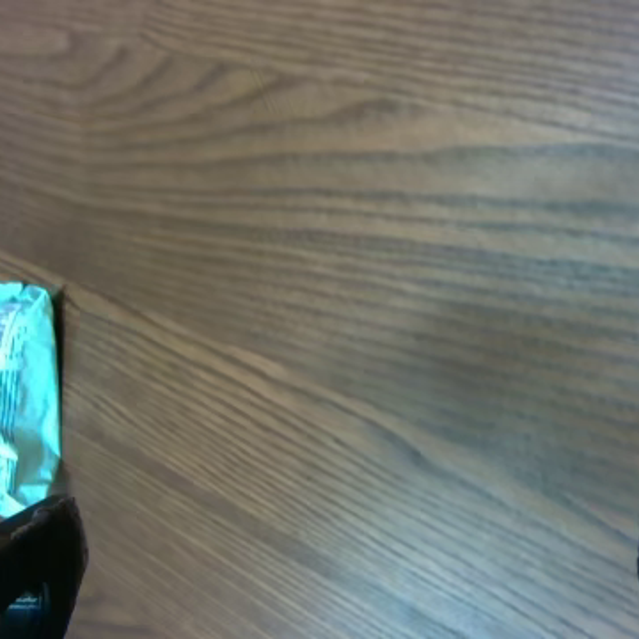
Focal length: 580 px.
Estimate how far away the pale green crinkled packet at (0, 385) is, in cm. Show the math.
Actual size: about 12.3 cm
Edge pixels: (0, 284), (0, 513)
Size in pixels = 513 - 284 = 229 px
Depth = focal length * actual size / size in pixels = 580 * 12.3 / 229 = 31.2 cm
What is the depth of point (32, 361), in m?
0.296
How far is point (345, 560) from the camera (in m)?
0.246
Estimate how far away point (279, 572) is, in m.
0.262
